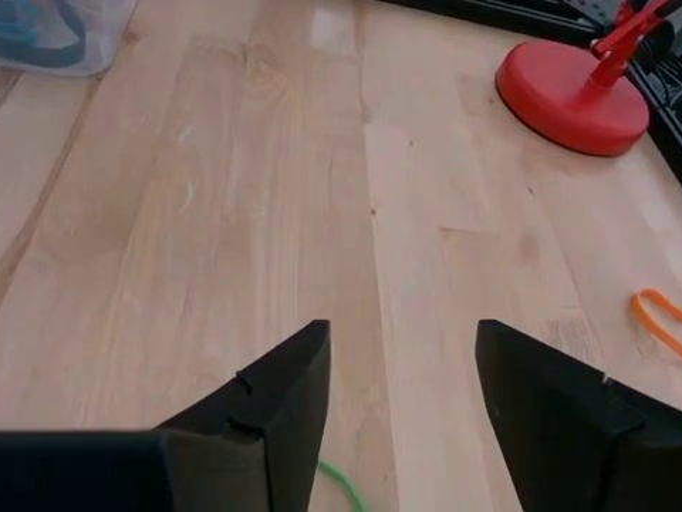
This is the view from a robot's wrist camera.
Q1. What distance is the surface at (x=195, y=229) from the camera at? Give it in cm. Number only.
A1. 27

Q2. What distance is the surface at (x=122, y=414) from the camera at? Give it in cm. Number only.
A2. 20

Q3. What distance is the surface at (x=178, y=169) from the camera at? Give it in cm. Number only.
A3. 29

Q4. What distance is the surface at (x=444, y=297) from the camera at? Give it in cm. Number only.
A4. 27

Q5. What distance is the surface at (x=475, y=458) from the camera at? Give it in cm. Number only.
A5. 22

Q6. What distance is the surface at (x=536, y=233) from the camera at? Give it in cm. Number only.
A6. 33

